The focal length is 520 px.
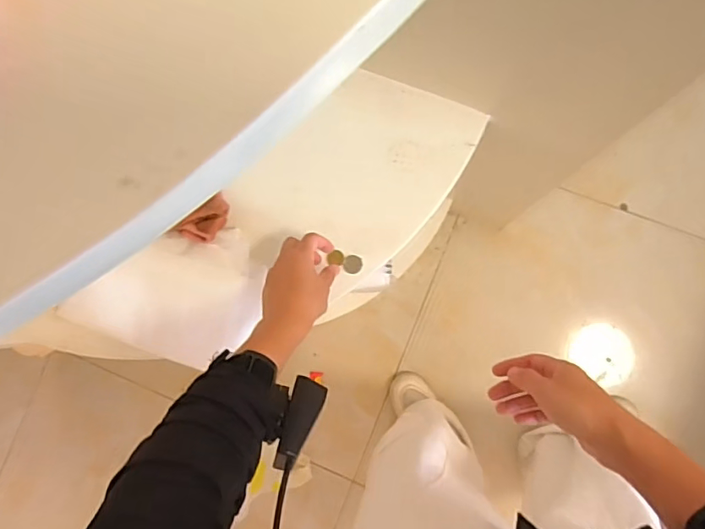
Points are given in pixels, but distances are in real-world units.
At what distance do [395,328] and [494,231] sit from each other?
0.314 m

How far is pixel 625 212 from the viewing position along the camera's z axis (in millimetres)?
1168

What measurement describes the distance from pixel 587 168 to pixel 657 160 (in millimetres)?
147

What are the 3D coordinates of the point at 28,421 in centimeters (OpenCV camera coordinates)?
(-79.0, 38.2, 127.3)

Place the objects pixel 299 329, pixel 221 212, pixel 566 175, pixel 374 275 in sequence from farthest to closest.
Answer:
pixel 566 175, pixel 374 275, pixel 221 212, pixel 299 329

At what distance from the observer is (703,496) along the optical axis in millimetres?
320

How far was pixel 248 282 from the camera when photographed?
581mm

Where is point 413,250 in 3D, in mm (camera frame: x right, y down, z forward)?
(126, -29, 1072)

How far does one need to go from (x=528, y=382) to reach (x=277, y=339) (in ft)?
0.716

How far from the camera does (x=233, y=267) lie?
571mm

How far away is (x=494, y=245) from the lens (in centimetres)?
118.8

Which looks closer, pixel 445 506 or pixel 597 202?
pixel 445 506

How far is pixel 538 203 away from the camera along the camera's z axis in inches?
45.62

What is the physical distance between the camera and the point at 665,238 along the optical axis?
118.3cm

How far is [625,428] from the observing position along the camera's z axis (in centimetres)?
37.1

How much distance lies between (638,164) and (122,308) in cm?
107.3

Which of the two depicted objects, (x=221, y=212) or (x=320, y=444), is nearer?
(x=221, y=212)

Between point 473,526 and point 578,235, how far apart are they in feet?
2.809

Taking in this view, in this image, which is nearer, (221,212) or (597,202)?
(221,212)

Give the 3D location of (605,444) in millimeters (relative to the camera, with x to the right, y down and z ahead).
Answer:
(184, 131, 380)

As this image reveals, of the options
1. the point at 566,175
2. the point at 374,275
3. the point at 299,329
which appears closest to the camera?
the point at 299,329

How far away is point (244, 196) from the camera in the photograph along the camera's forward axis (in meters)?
0.614

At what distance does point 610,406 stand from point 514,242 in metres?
0.825
